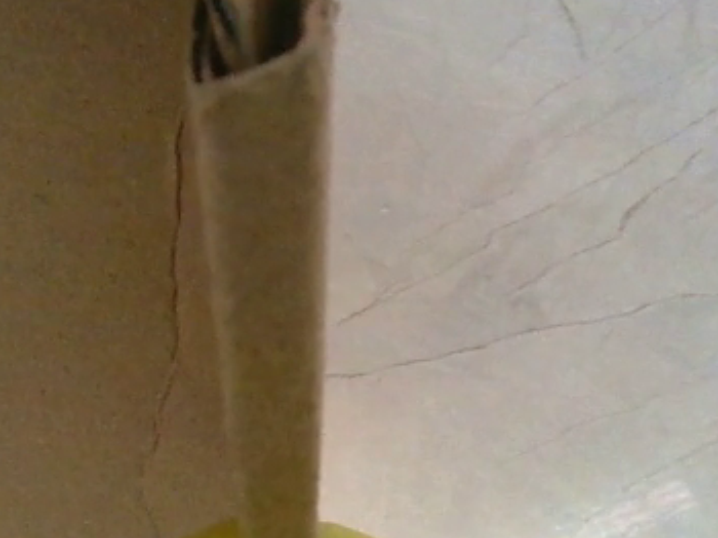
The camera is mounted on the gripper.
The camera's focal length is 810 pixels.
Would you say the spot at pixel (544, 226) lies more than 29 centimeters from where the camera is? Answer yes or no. no
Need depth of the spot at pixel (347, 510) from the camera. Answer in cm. roughly 24.6 centimeters
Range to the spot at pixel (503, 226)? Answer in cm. roughly 22.9 centimeters
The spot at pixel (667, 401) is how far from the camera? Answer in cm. roughly 23.4 centimeters
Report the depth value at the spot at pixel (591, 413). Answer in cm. roughly 23.6 centimeters
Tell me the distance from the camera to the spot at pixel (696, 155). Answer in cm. roughly 22.3 centimeters
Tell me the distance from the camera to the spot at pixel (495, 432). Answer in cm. roughly 23.9 centimeters
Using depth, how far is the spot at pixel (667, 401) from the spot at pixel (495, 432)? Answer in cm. roughly 4.7 centimeters
